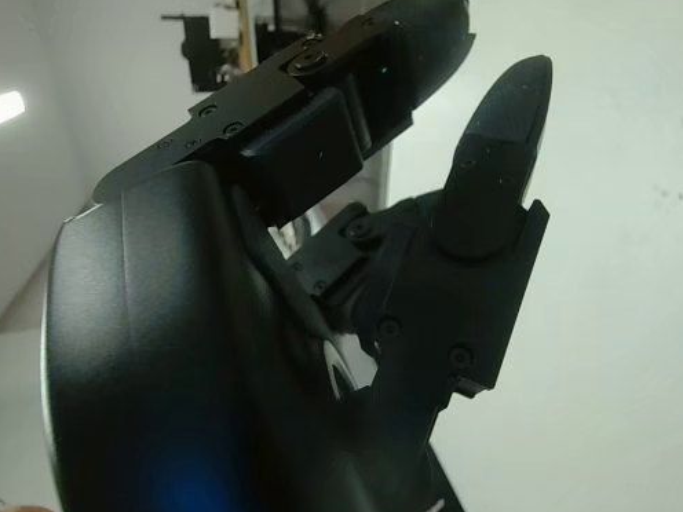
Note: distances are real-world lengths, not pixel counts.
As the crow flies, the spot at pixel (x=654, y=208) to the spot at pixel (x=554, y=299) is 130 mm.
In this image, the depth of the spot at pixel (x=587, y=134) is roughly 306 mm.
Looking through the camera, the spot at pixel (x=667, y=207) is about 253 mm away.
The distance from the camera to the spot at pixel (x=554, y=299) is 370 mm.
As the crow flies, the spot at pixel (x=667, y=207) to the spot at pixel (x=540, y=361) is 207 mm.
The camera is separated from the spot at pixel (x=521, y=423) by 459 mm.
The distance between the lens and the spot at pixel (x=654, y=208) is 261 mm.
